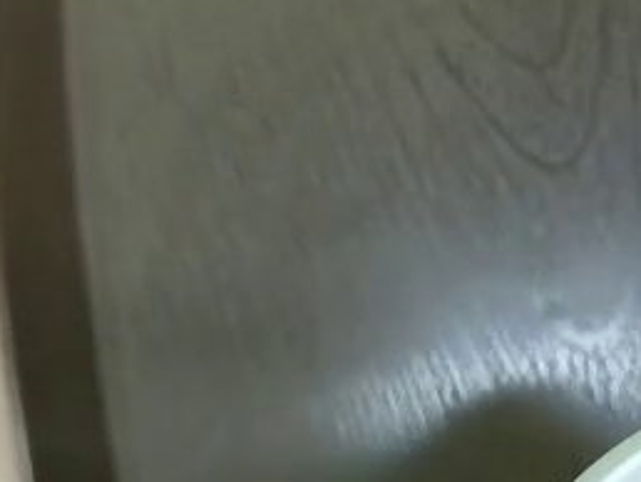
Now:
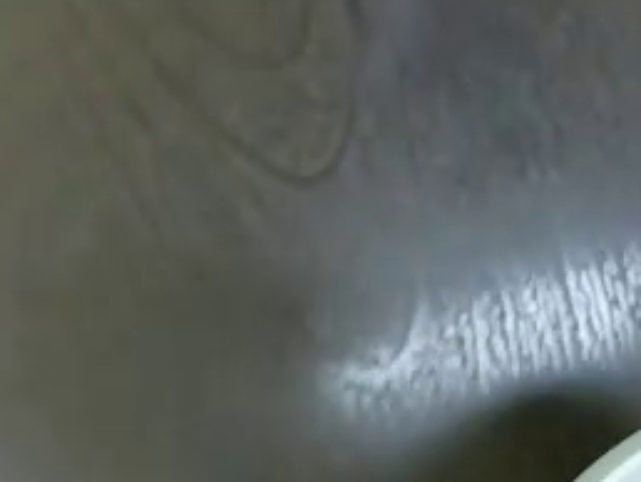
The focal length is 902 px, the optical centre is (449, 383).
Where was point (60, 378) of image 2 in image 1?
[310, 299]
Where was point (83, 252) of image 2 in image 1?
[350, 191]
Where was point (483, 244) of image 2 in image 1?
out of view
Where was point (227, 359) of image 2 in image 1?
[464, 306]
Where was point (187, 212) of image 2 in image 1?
[448, 175]
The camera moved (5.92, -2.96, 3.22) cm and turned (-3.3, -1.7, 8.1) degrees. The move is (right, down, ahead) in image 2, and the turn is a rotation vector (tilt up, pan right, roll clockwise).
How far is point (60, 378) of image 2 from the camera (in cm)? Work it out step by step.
Match in image 1: (310, 299)
Lens distortion: too large to triangulate
Depth ≈ 20.1 cm
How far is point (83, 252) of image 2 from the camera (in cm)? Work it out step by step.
Match in image 1: (350, 191)
Lens distortion: too large to triangulate
Depth ≈ 19.9 cm
